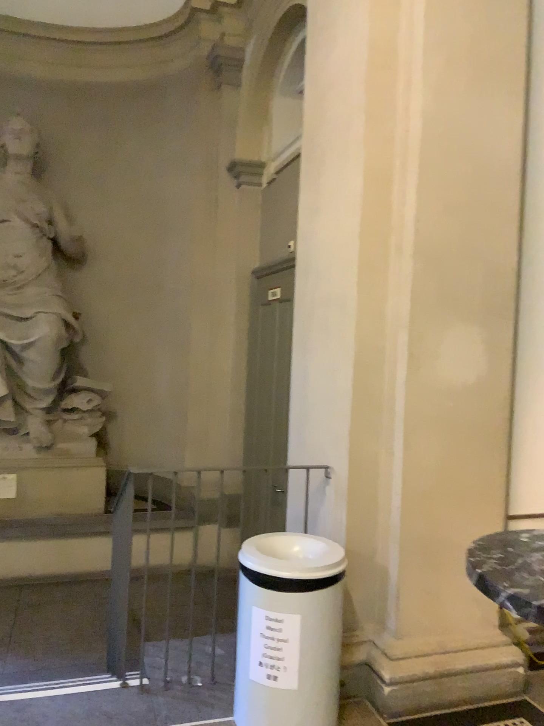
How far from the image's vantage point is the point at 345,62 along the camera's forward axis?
3018mm

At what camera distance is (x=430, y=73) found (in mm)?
2670

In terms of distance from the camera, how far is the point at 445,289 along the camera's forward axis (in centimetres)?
273

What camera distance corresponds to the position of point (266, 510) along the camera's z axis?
4.69m

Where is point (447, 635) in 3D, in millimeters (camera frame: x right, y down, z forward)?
(809, 1281, 2764)

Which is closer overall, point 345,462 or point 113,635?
point 345,462

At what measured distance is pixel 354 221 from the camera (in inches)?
112

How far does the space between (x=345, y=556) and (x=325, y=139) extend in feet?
7.00

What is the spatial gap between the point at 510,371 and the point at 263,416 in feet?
7.46

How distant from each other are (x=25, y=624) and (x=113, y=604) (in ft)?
4.63

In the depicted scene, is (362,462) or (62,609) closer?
(362,462)

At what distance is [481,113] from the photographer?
277cm

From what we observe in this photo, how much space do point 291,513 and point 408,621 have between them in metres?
0.84

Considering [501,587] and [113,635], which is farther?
[113,635]

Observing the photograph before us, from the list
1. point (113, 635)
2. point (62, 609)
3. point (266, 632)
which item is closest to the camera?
point (266, 632)

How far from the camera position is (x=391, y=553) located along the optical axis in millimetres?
2715

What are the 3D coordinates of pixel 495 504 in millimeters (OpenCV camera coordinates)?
(1072, 713, 2877)

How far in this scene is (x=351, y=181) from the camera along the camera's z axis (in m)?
2.89

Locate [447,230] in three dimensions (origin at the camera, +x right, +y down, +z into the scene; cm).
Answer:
(80, -57, 272)

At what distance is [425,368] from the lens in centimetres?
271

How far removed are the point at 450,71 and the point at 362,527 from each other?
2126 millimetres

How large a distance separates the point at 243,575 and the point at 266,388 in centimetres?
236

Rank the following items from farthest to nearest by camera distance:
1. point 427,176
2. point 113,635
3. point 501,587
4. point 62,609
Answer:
point 62,609 > point 113,635 > point 427,176 > point 501,587
